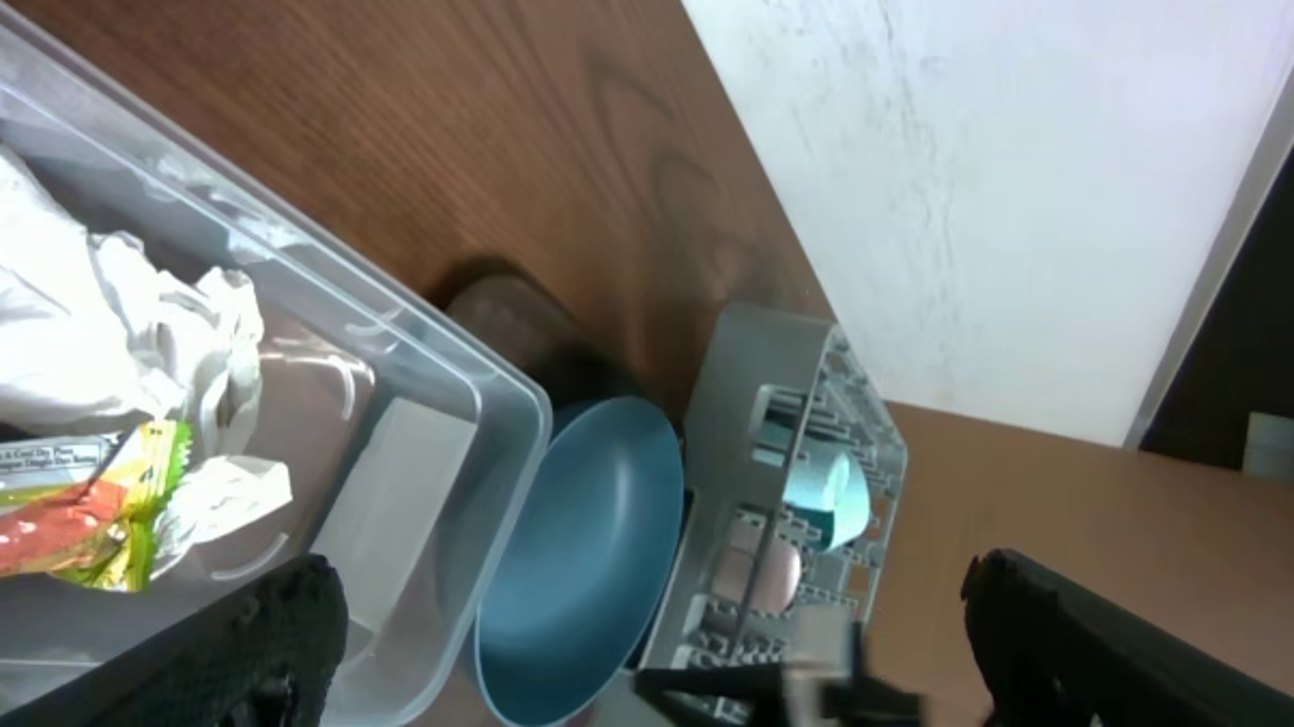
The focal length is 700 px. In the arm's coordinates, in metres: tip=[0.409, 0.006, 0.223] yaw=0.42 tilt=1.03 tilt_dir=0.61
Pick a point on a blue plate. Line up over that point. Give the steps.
Blue plate: pixel (574, 590)
Spot straight below the gripper: (53, 351)
Offset right in the picture ≈ 0.257 m
Offset up in the picture ≈ -0.245 m
Picture right, in the arm's axes = (cos(yaw), sin(yaw)) = (cos(0.42), sin(0.42)) = (0.913, 0.408)
Picture up, in the arm's axes = (-sin(yaw), cos(yaw)) = (-0.408, 0.913)
Move = offset right × picture right + offset up × picture up = 0.257 × (0.913, 0.408) + (-0.245) × (-0.408, 0.913) = (0.335, -0.119) m
New position = tip + move = (0.409, 0.006) + (0.335, -0.119) = (0.744, -0.113) m
Distance to move = √(0.335² + (-0.119)²) = 0.356 m
Lined up already (within 0.02 m)? 0.356 ≥ 0.02, so no
